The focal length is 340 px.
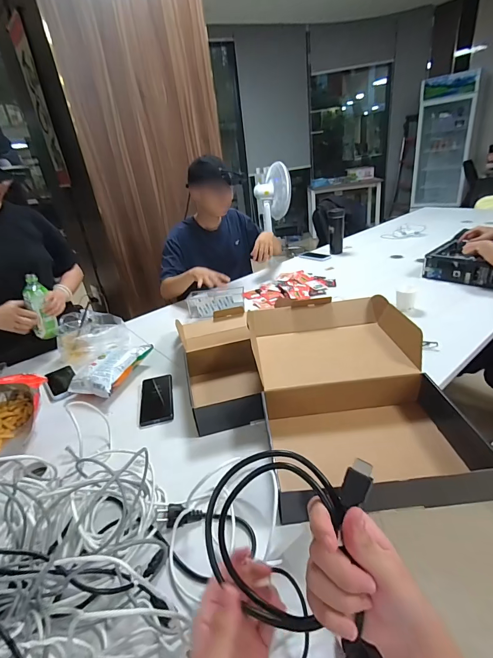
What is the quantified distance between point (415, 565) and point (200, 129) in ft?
7.65

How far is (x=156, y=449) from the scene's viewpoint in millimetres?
687

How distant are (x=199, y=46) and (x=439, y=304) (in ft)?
6.35

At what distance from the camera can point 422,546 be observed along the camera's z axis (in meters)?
1.06

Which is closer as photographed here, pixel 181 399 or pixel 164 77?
pixel 181 399

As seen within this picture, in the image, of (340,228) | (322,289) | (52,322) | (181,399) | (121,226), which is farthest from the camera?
(121,226)

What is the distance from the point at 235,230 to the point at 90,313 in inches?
32.76

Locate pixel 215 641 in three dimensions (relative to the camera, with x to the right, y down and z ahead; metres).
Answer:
(-0.025, 0.246, 0.265)

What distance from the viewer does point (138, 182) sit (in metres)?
1.92

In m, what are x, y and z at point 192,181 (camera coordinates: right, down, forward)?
(-0.239, -0.651, 1.480)

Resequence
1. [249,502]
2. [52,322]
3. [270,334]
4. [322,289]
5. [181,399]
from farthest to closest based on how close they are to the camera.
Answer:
[322,289]
[52,322]
[270,334]
[181,399]
[249,502]

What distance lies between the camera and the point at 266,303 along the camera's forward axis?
4.148 ft

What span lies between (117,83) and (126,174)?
427 millimetres

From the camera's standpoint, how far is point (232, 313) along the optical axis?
1168 mm

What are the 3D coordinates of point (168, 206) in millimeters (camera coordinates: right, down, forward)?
(-483, -753, 2073)

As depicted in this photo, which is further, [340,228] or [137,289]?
[137,289]

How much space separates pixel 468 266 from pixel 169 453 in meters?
1.18

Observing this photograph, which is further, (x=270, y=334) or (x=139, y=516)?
(x=270, y=334)

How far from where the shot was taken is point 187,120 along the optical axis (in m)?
1.98

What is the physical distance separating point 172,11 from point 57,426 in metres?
2.15

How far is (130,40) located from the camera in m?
1.70

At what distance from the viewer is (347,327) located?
88.3 centimetres

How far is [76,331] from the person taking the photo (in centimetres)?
105.4
